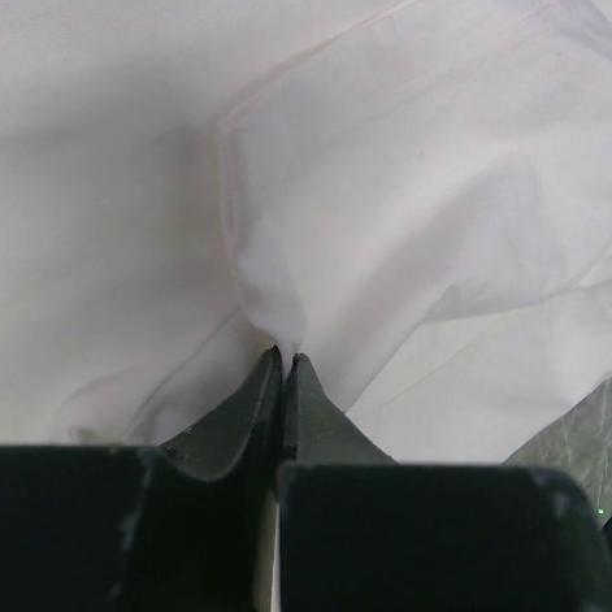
Right now, the white cloth at <438, 160> is 90 millimetres from the gripper tips.
